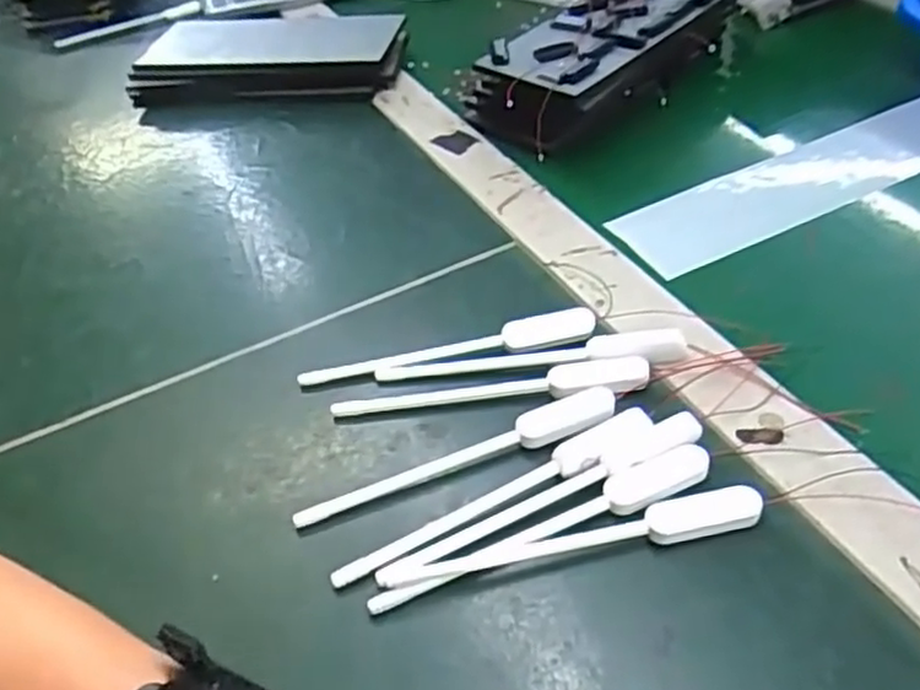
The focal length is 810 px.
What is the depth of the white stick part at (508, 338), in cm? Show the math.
Edge pixels: (296, 381), (596, 319)
True size ≈ 14.8 cm
Size in the image = √((596 − 296)² + (381 − 319)²) = 306 px
Depth = focal length × true size / size in the image = 810 × 14.8 / 306 = 39.2 cm
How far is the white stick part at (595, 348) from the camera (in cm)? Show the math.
Edge pixels: (374, 375), (687, 344)
True size ≈ 14.8 cm
Size in the image = √((687 − 374)² + (375 − 344)²) = 315 px
Depth = focal length × true size / size in the image = 810 × 14.8 / 315 = 38.1 cm
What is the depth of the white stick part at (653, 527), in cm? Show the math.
Edge pixels: (389, 587), (763, 501)
True size ≈ 14.8 cm
Size in the image = √((763 − 389)² + (587 − 501)²) = 384 px
Depth = focal length × true size / size in the image = 810 × 14.8 / 384 = 31.2 cm
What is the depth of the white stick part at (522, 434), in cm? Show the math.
Edge pixels: (291, 519), (614, 399)
True size ≈ 14.6 cm
Size in the image = √((614 − 291)² + (519 − 399)²) = 345 px
Depth = focal length × true size / size in the image = 810 × 14.6 / 345 = 34.3 cm
